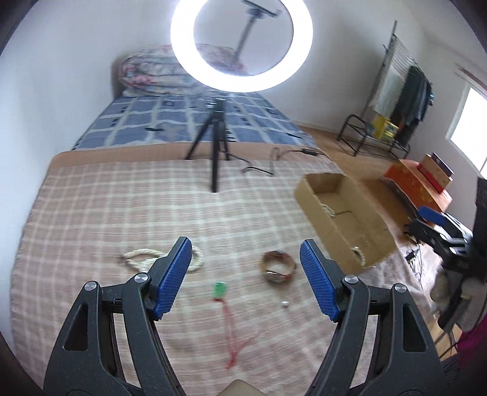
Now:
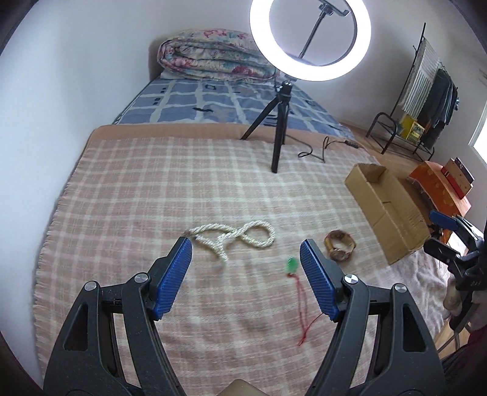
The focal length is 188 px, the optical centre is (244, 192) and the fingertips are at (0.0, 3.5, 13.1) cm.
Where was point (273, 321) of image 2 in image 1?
[199, 343]
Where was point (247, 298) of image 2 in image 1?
[173, 320]
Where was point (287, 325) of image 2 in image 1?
[213, 348]
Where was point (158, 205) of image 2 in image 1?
[99, 231]
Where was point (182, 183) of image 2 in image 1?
[122, 209]
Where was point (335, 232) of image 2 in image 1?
[272, 253]
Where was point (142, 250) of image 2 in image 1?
[87, 272]
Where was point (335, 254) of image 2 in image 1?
[271, 276]
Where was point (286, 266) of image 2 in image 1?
[213, 290]
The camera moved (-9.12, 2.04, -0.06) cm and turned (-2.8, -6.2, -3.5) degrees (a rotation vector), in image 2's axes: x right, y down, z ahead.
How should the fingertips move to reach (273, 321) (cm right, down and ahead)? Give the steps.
In image 1: (199, 343)
Lens distortion: too large to triangulate
Estimated depth ~ 20.6 cm
Right of the camera ~ 3.9 cm
Down from the camera ~ 17.3 cm
From the fingertips = (right, down, depth) - fingertips = (3.9, 17.3, 20.6) - (0.0, 3.5, 13.1) = (3.9, 13.8, 7.5) cm
Between the fingers? no
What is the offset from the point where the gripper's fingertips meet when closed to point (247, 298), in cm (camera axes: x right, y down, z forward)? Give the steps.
In image 1: (173, 320)
Lens distortion: too large to triangulate
Estimated depth ~ 22.4 cm
Right of the camera ~ 0.5 cm
Down from the camera ~ 14.3 cm
From the fingertips = (right, down, depth) - fingertips = (0.5, 14.3, 22.4) - (0.0, 3.5, 13.1) = (0.5, 10.8, 9.3) cm
Between the fingers? no
